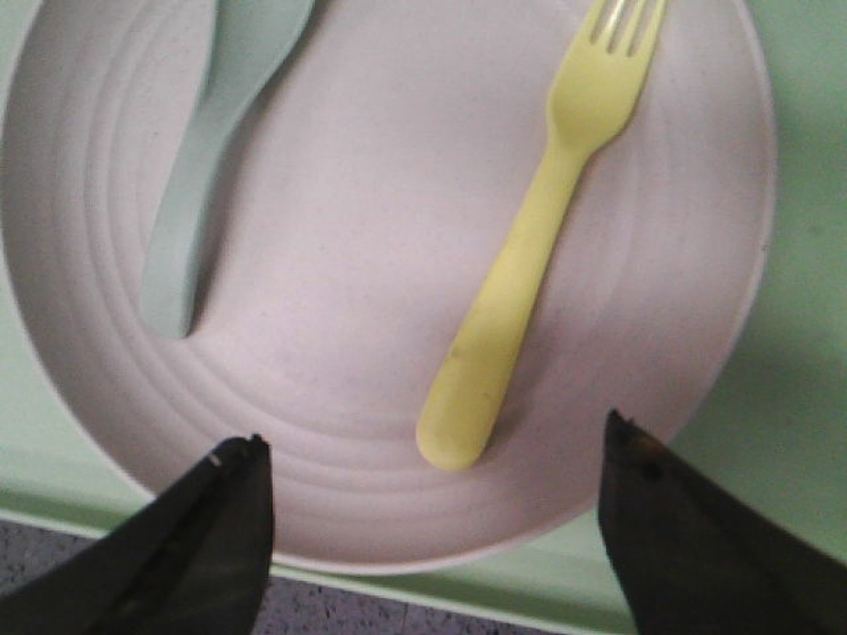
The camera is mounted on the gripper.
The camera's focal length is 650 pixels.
<question>Would the grey-green spoon at pixel 219,147 survive a crop that discards the right half of the image?</question>
<answer>yes</answer>
<question>Suppose the image is mirrored so that its top and bottom trade places. Is the grey-green spoon at pixel 219,147 then on the right or left side?</question>
<answer>left</answer>
